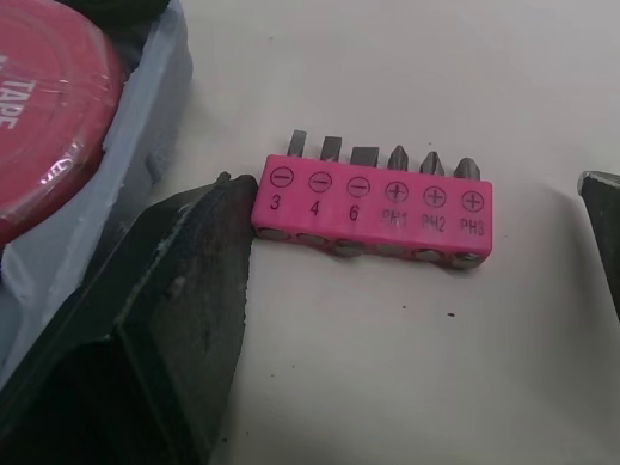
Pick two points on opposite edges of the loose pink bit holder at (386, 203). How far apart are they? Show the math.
Actual size: about 4.7 cm
Endpoints: (259, 183), (492, 221)
Size in the image = sqrt((492 - 259)^2 + (221 - 183)^2) = 236 px
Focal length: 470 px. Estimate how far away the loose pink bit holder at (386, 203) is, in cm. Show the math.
Depth = focal length * actual size / size in the image = 470 * 4.7 / 236 = 9.4 cm
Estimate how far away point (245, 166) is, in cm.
10.2
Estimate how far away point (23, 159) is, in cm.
7.7
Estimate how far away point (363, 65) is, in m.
0.121
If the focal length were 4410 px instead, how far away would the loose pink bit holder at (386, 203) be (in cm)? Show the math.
Depth = focal length * actual size / size in the image = 4410 * 4.7 / 236 = 87.8 cm
